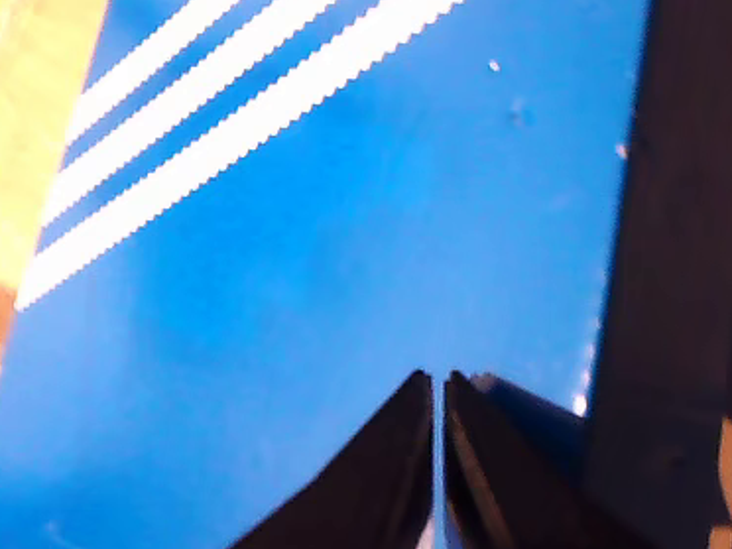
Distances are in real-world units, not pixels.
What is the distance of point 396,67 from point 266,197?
0.139 ft

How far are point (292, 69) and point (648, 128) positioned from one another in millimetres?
91

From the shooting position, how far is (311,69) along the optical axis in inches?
7.47

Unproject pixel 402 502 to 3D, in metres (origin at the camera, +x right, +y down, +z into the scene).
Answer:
(0.004, 0.024, 0.095)

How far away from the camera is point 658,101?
0.13 m

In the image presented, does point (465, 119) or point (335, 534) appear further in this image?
point (465, 119)

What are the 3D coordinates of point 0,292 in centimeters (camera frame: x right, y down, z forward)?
(-21.0, 0.9, 53.8)

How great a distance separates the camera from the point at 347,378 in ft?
0.53

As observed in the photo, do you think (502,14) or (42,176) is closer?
(502,14)

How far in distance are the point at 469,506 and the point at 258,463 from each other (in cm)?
8.0

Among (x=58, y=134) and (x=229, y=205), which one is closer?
(x=229, y=205)

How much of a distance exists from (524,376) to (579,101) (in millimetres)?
43

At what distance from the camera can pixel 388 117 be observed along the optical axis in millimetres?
168

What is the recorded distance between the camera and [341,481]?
0.10 meters

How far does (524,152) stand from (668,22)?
0.097ft

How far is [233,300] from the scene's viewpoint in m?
0.19

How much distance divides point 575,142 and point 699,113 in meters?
0.02

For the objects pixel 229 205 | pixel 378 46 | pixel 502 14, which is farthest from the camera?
pixel 229 205

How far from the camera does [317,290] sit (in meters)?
0.17

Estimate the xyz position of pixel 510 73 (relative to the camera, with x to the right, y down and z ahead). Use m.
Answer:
(0.024, -0.034, 0.146)

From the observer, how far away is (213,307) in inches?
7.77

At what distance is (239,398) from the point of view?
183 mm

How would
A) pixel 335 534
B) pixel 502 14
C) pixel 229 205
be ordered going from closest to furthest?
pixel 335 534 → pixel 502 14 → pixel 229 205
